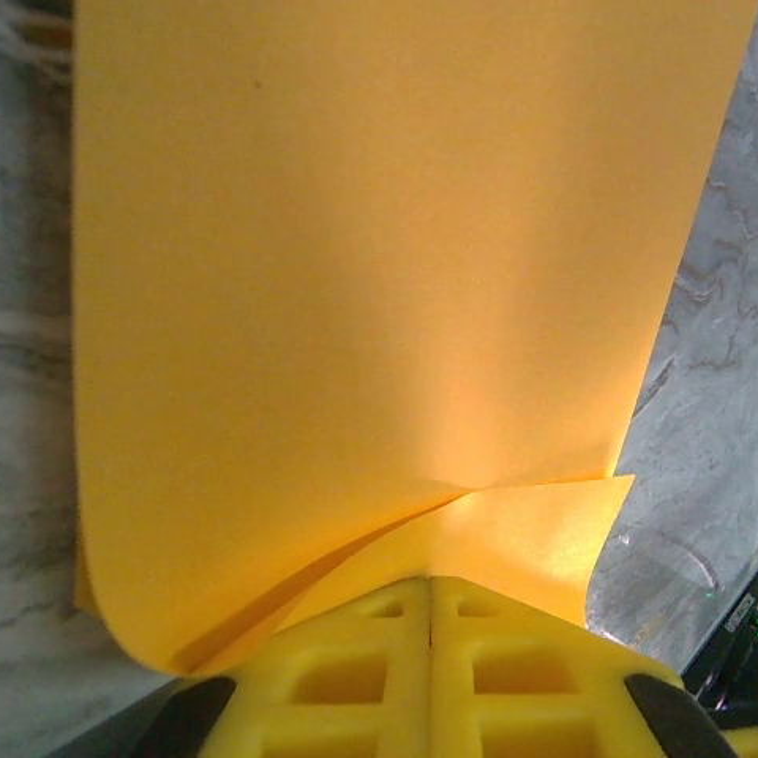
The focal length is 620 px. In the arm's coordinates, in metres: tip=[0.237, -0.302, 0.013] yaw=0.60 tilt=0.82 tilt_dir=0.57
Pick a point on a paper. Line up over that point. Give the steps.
Paper: at (382, 232)
Spot straight below the gripper: (414, 604)
Error right in the picture: about -0.005 m
Error up in the picture: about 0.058 m
Picture right, in the arm's axes = (cos(yaw), sin(yaw)) = (cos(0.60), sin(0.60)) = (0.825, 0.565)
Picture up, in the arm's axes = (-sin(yaw), cos(yaw)) = (-0.565, 0.825)
Move = error right * picture right + error up * picture up = -0.005 * (0.825, 0.565) + 0.058 * (-0.565, 0.825) = (-0.037, 0.045) m
Target = tip + move = (0.237, -0.302) + (-0.037, 0.045) = (0.200, -0.257) m
Length of the move = sqrt((-0.037)^2 + 0.045^2) = 0.058 m
Lined up already (within 0.02 m)? 0.058 >= 0.02, so no
